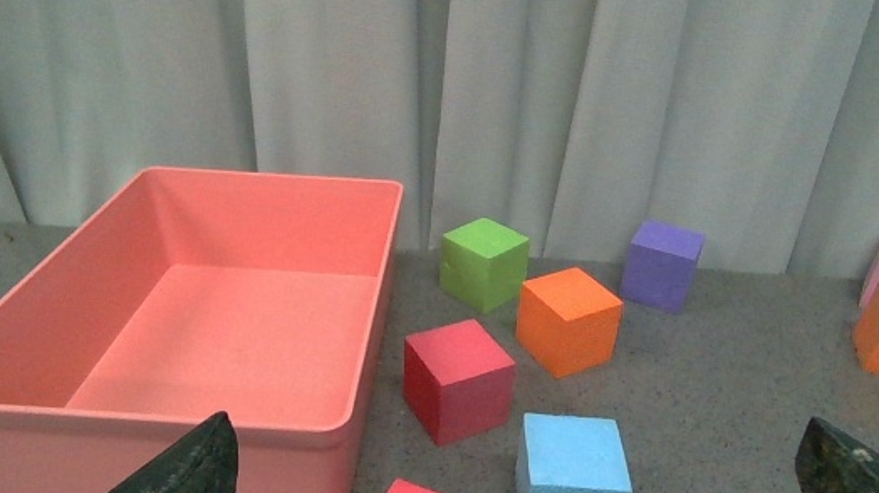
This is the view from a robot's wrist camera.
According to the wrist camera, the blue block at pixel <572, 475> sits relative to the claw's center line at 20.5 centimetres down.
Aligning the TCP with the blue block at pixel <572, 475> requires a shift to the right.
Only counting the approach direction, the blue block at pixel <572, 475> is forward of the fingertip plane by 21.3 centimetres.
